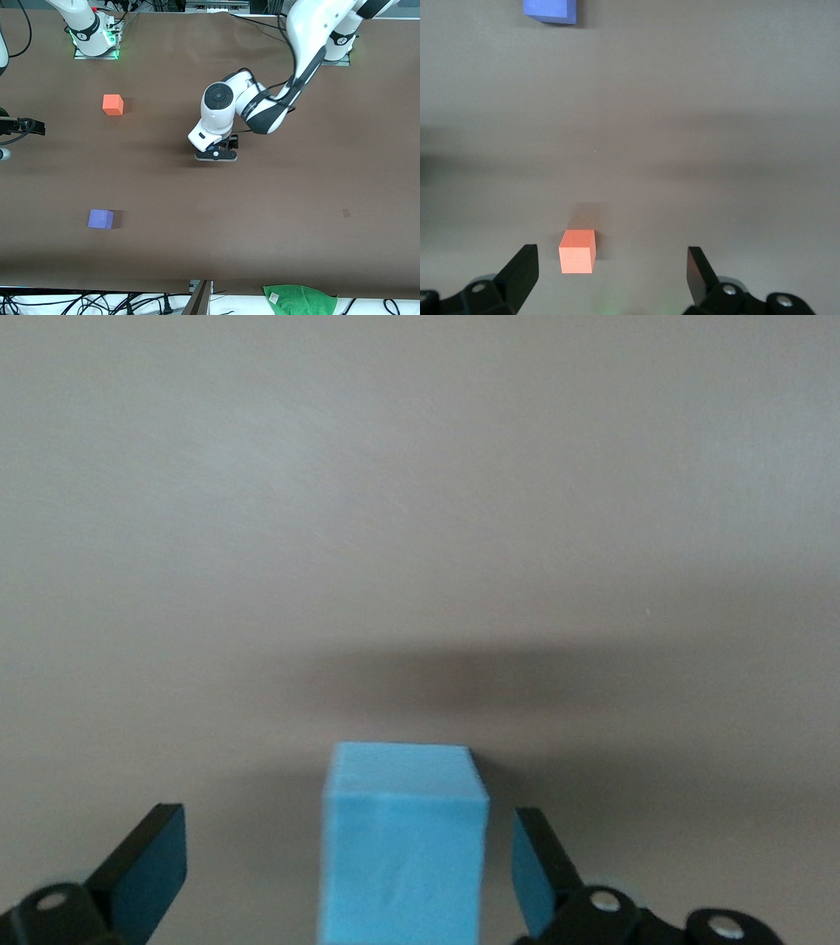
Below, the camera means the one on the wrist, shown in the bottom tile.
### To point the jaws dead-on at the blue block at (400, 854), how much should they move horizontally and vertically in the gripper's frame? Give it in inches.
0.6 inches right, 0.7 inches down

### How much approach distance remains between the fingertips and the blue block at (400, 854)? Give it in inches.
0.5 inches

